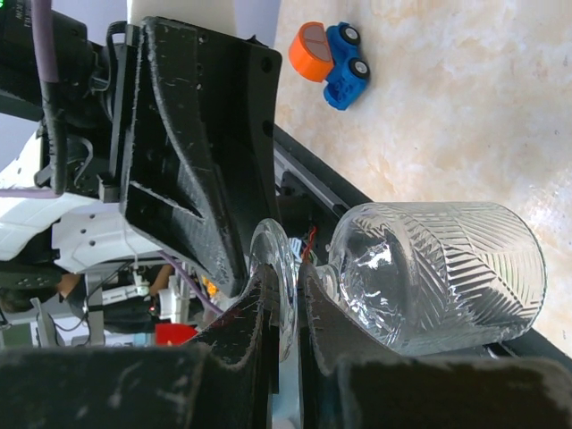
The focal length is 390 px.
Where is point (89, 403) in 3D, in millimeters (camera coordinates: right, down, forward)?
(-16, 15, 31)

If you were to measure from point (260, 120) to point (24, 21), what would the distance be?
13.9cm

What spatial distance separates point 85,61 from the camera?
0.752ft

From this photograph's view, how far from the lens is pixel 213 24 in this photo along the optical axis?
0.623ft

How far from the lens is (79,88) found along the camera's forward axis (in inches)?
9.20

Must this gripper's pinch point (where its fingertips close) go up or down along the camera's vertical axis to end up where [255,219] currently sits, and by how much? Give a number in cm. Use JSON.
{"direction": "up", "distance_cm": 1.9}

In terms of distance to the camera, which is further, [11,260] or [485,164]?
[11,260]

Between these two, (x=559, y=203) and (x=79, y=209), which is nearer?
(x=559, y=203)

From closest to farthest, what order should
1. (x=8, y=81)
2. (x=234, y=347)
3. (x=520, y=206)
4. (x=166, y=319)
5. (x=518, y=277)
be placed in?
1. (x=234, y=347)
2. (x=518, y=277)
3. (x=8, y=81)
4. (x=520, y=206)
5. (x=166, y=319)

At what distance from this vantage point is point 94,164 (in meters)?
0.286

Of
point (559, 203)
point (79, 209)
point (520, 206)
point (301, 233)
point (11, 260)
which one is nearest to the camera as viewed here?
point (559, 203)

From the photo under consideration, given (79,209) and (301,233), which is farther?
(301,233)

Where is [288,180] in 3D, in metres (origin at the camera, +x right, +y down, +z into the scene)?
(0.004, -0.054, 0.626)

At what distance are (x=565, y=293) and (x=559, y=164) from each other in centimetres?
8.8

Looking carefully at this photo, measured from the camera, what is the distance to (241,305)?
0.325 feet

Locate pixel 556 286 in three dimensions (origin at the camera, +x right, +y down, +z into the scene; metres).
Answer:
(0.189, 0.050, 0.261)

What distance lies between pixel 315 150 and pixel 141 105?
0.402m

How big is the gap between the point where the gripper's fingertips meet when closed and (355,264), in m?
0.026

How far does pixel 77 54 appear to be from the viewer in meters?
0.225

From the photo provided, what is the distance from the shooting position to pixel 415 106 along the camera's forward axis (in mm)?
380

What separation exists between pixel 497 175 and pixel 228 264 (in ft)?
0.795

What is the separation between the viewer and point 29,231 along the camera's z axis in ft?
1.275

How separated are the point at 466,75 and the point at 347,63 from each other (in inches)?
5.93

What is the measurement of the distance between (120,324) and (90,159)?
3.883 feet

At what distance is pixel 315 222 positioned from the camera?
55.4 centimetres

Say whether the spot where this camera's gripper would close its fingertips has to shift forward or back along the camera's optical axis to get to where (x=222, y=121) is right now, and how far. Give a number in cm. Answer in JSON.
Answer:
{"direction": "forward", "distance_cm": 5.9}

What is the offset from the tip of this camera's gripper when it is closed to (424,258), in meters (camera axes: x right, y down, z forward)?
(0.049, -0.005, -0.010)
